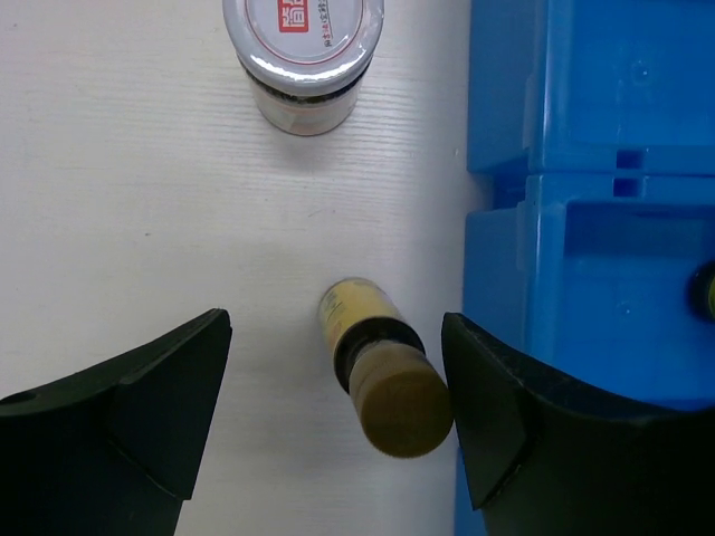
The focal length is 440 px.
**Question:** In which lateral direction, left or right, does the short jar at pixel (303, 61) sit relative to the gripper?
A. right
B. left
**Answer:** B

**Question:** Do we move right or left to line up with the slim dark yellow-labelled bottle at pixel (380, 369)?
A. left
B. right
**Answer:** B

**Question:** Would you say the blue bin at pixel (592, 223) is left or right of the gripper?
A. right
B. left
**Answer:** A

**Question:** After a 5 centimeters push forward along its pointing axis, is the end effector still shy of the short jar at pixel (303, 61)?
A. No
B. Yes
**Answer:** B

